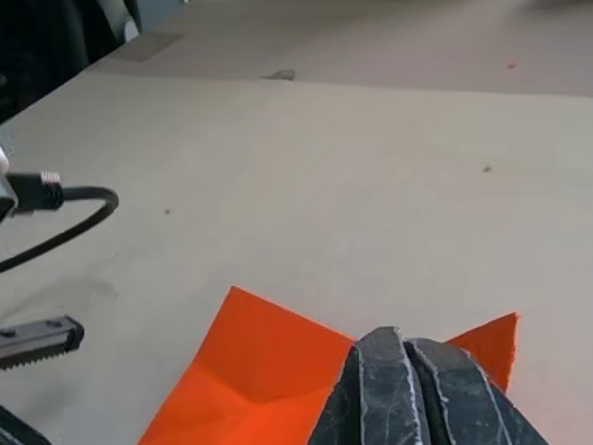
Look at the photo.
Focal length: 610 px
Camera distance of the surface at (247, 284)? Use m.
0.262

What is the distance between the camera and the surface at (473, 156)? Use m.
0.265

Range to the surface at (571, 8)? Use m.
0.333

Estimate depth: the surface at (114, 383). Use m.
0.247

